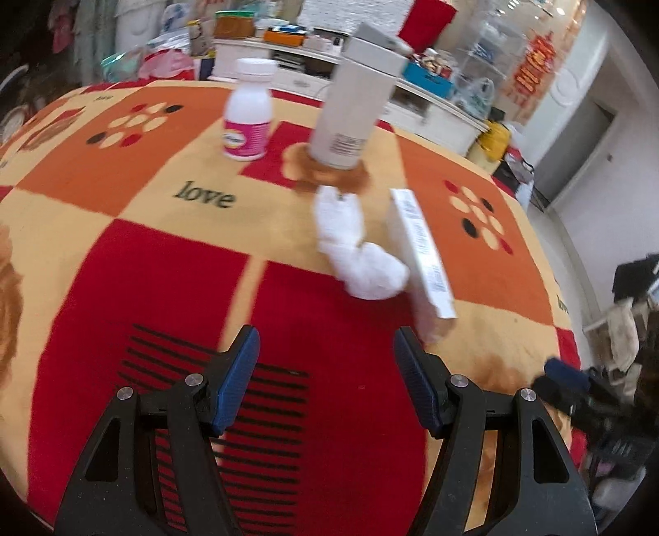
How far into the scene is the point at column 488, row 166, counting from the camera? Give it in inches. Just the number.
55.9
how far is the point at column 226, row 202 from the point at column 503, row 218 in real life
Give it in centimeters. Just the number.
42.3
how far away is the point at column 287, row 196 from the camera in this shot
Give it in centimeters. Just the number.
22.3
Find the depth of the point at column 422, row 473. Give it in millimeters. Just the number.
118
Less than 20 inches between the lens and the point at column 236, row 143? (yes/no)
Yes
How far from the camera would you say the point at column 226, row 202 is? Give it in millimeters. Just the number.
199
